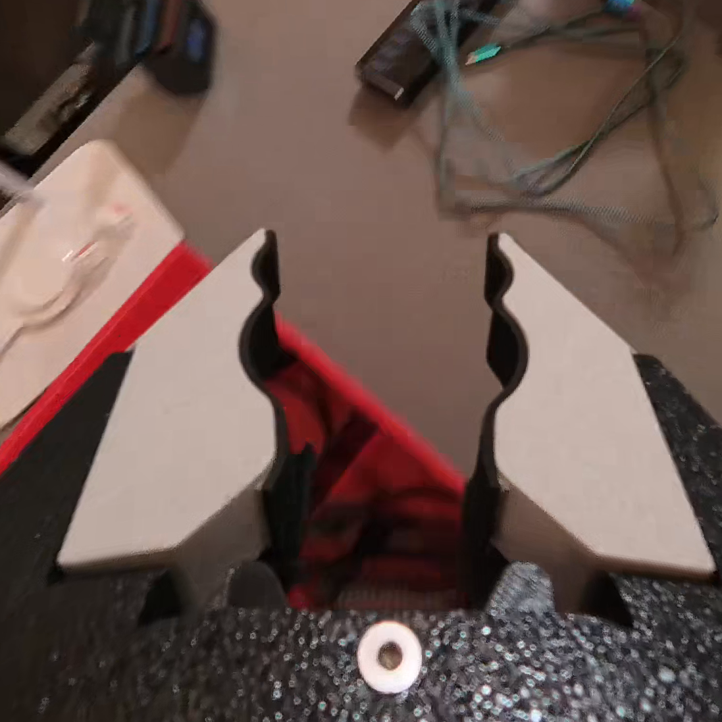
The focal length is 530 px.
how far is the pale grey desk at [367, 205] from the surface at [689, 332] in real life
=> 232 mm.
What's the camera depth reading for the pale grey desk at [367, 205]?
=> 388 mm.
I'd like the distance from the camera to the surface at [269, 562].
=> 357 mm.
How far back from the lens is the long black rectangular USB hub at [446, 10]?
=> 365 mm.
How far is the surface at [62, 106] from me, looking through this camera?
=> 515 mm.
